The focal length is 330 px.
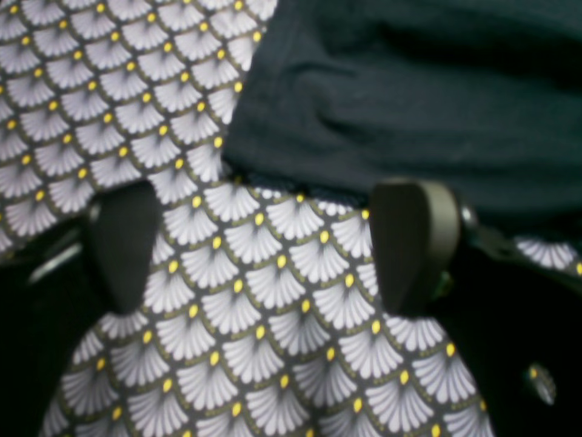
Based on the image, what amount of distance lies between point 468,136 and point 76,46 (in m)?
0.265

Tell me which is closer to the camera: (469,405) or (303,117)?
(469,405)

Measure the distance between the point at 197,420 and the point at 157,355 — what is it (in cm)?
3.9

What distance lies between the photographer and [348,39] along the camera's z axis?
0.217 meters

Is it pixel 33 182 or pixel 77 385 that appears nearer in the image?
pixel 77 385

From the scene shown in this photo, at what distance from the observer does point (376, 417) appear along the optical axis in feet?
0.544

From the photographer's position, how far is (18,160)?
19.8cm

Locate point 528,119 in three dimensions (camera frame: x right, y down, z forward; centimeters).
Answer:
(14.2, -6.0, 20.8)

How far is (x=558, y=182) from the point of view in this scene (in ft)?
0.650

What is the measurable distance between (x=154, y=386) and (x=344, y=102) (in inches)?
7.75

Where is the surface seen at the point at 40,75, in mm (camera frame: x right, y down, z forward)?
(-171, -98, 211)

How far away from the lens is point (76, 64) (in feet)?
0.703

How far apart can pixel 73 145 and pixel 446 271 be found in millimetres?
223

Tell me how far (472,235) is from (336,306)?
11.9 centimetres

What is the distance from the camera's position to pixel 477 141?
204 millimetres

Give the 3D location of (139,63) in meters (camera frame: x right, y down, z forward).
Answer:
(-0.103, -0.105, 0.216)

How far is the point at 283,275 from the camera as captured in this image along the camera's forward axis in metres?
0.185

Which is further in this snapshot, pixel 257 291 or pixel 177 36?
pixel 177 36

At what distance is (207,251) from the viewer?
7.38 inches

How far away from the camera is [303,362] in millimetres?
173

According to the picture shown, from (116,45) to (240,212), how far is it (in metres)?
0.149
